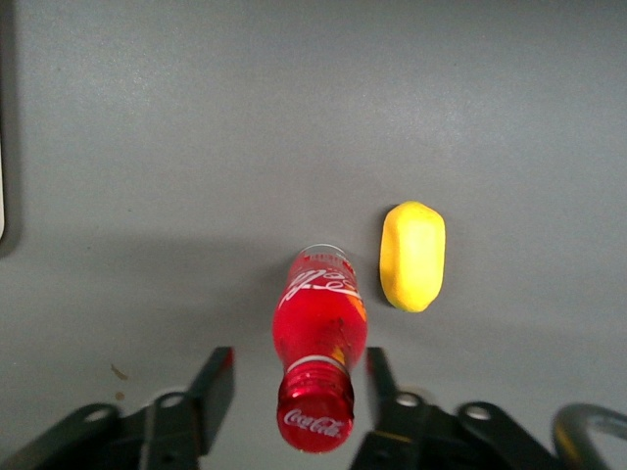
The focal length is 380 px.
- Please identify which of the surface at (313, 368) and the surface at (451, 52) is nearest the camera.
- The surface at (313, 368)
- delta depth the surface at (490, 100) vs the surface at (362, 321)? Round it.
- 9 cm
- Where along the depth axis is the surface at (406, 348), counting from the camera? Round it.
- 32 cm
